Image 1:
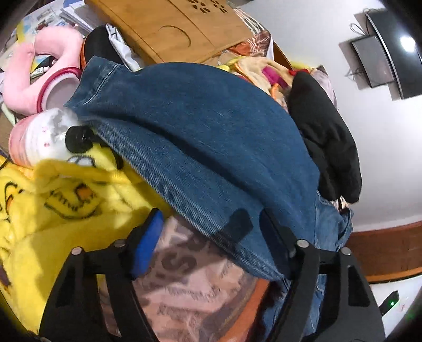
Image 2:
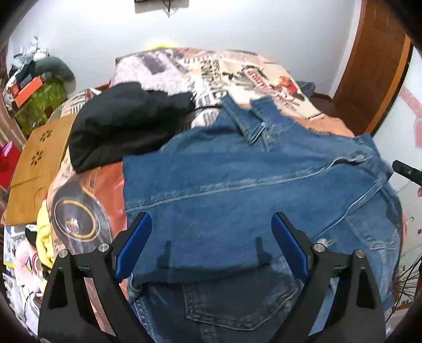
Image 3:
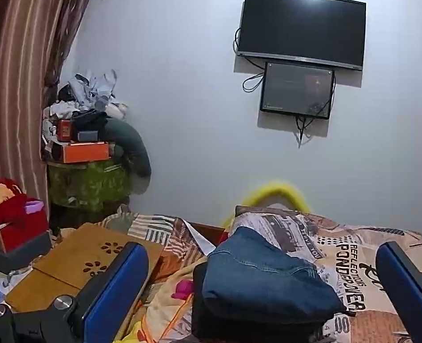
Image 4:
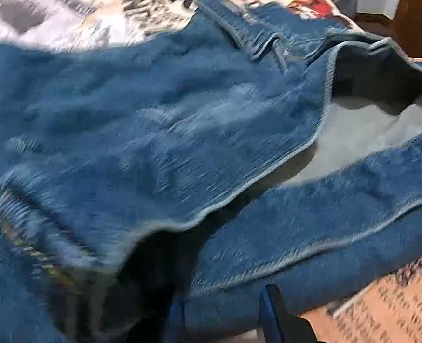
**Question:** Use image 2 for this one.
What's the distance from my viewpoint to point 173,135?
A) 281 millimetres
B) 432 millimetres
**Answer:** A

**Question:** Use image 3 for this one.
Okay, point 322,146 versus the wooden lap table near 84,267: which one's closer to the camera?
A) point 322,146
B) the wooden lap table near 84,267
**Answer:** B

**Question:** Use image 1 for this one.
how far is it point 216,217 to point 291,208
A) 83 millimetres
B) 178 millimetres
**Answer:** A

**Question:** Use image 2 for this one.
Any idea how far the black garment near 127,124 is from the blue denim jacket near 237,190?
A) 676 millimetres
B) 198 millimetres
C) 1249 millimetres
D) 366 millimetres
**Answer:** B

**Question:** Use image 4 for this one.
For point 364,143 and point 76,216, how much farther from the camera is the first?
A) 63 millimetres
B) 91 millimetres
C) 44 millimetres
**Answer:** B

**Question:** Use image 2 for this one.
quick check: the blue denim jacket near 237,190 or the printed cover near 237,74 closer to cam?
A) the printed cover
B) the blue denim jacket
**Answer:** B

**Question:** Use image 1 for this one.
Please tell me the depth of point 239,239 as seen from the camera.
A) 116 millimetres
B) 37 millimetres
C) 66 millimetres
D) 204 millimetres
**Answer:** A

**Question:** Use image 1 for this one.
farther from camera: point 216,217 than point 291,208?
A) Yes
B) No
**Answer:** B

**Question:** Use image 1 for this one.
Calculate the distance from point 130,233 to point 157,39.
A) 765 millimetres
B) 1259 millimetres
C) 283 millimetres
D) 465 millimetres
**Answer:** C

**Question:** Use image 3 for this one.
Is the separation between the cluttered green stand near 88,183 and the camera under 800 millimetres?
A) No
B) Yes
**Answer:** A

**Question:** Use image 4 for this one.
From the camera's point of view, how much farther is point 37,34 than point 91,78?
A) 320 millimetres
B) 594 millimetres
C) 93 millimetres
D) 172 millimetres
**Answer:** D

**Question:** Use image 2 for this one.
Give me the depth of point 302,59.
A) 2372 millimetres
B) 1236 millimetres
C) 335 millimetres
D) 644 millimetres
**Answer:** B

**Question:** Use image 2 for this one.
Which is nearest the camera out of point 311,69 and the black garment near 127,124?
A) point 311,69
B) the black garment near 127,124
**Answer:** B

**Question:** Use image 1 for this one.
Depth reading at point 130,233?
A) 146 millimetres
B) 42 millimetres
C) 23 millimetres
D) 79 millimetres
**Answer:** D

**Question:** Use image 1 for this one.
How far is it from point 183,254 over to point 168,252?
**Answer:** 11 millimetres

